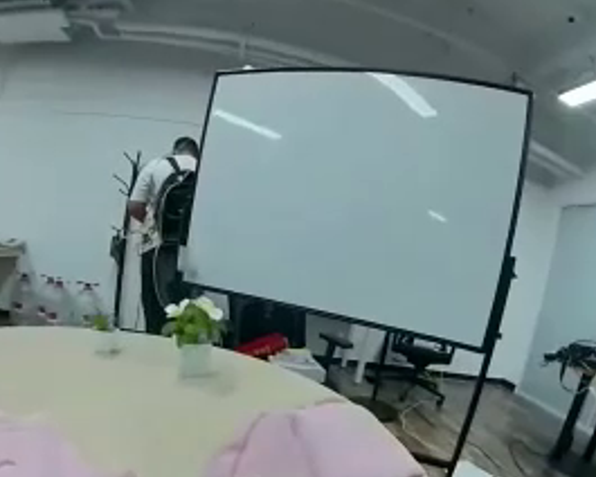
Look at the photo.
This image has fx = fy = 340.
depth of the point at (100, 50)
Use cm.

331 centimeters

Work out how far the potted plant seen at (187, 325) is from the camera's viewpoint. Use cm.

58 centimeters

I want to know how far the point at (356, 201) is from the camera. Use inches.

46 inches

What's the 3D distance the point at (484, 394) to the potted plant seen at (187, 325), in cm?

367 centimeters

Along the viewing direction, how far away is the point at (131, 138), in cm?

325 centimeters

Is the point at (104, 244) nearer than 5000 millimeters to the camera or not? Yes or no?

yes

